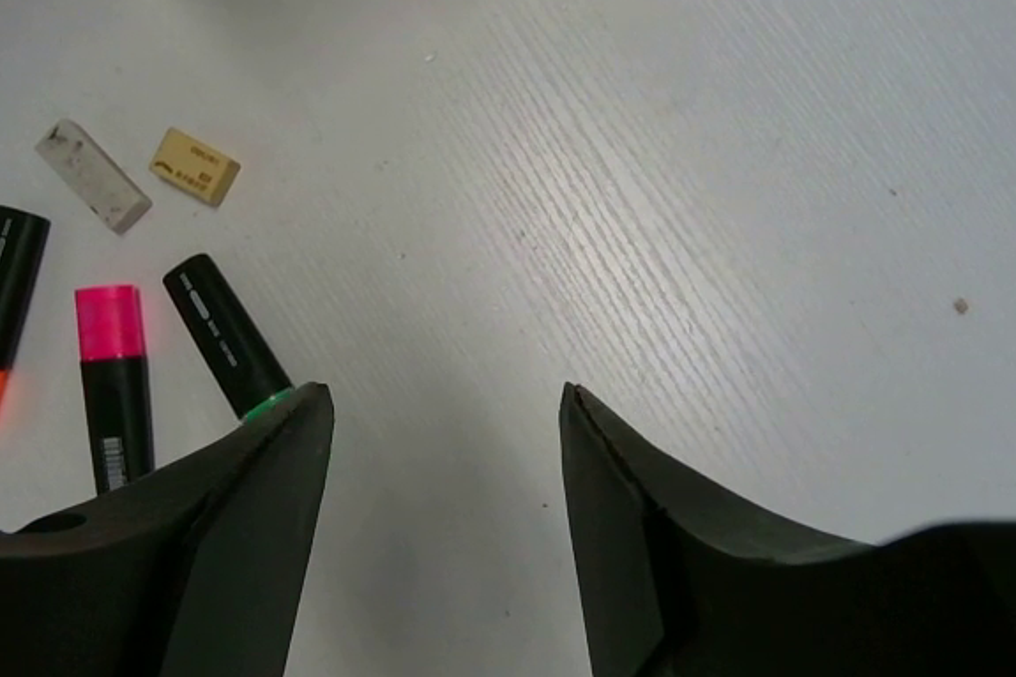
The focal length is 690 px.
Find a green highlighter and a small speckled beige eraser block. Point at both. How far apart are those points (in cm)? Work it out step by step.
Green highlighter: pixel (235, 352), depth ≈ 29.7 cm
Small speckled beige eraser block: pixel (188, 163), depth ≈ 30.4 cm
Difference across the image ≈ 8.7 cm
Depth difference = 30.4 − 29.7 = 0.7 cm
Straight-line distance = √(difference across the image² + depth difference²) = √(8.7² + 0.7²) = 8.7 cm
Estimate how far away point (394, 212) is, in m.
0.309
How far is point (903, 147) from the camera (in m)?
0.293
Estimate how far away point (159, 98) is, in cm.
31.9
